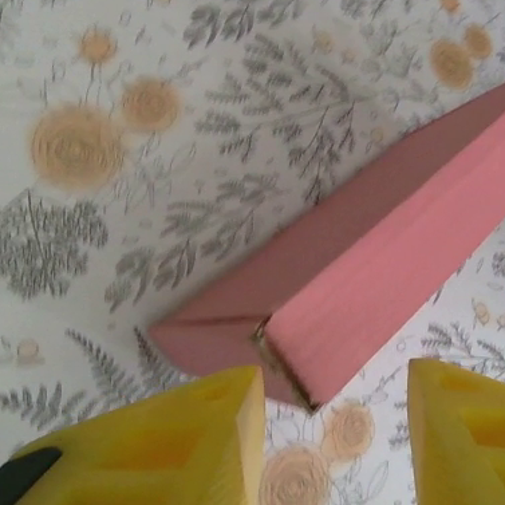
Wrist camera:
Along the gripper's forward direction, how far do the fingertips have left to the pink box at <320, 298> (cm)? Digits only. 4.4
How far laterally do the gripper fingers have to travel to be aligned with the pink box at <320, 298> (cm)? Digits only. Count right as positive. -0.3
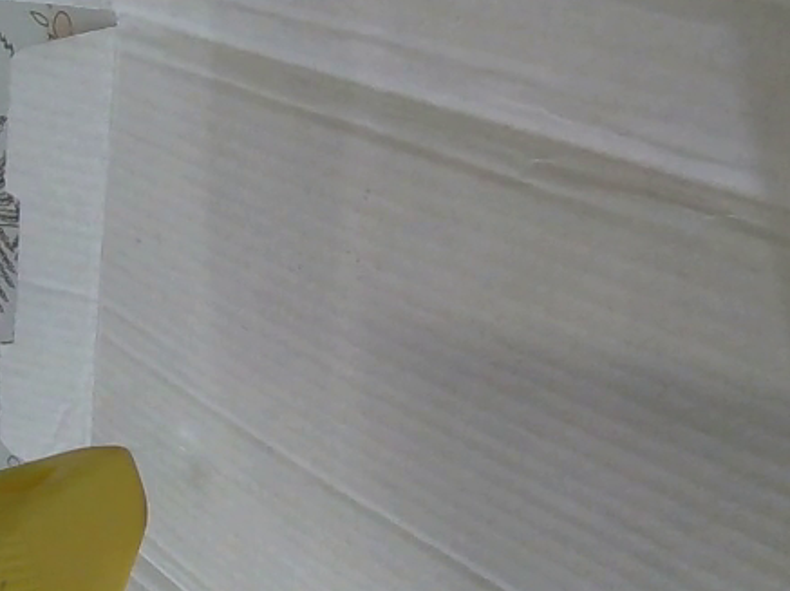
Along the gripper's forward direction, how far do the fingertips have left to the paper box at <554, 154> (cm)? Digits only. 3.1
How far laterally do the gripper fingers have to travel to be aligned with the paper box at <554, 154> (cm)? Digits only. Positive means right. 1.0
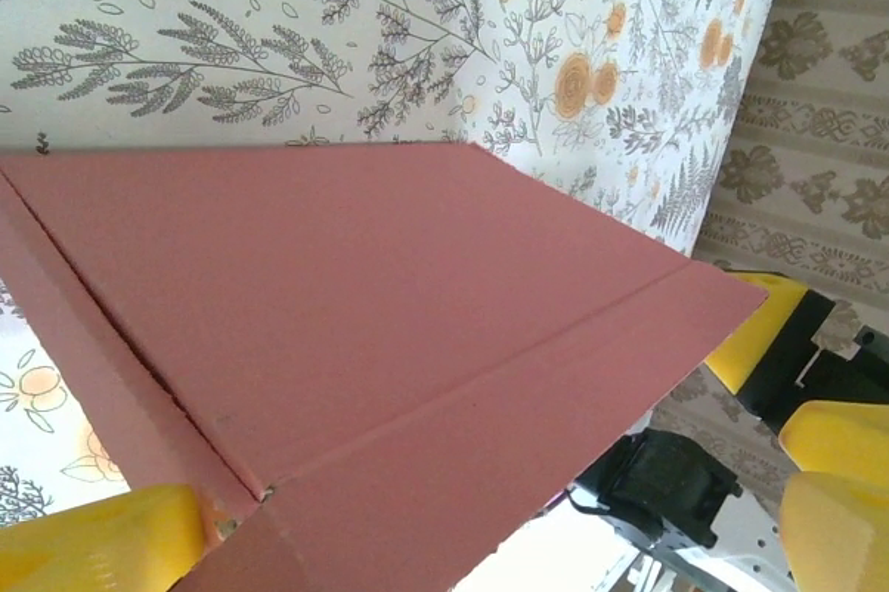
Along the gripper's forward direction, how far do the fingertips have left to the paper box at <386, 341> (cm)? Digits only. 4.3
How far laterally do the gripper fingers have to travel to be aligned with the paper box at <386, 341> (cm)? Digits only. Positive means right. -2.3
